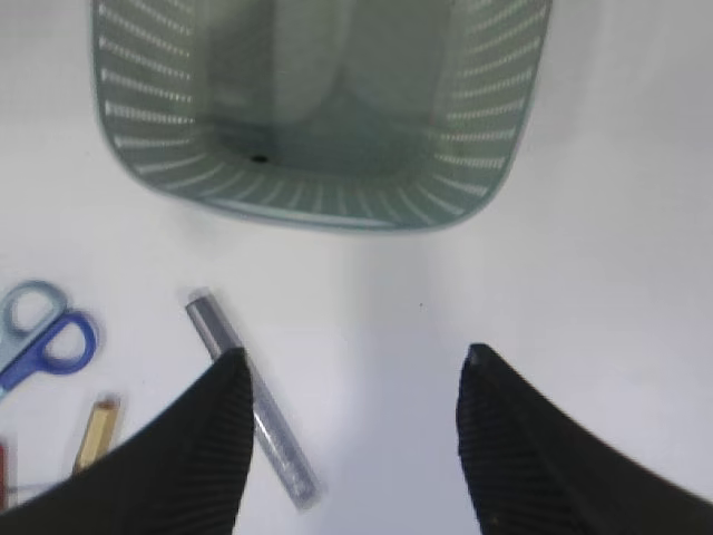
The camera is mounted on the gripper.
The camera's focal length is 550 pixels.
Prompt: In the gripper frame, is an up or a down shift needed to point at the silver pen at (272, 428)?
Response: Go down.

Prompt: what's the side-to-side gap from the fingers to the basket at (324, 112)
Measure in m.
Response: It comes to 0.011 metres to the left.

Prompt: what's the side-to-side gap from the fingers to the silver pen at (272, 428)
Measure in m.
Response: It comes to 0.041 metres to the left.

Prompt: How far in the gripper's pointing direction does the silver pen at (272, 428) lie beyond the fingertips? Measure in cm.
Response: 12.5 centimetres or so.

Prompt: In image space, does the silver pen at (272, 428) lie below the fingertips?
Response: Yes.

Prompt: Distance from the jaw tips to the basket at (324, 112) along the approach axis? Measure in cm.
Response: Approx. 18.4 centimetres.

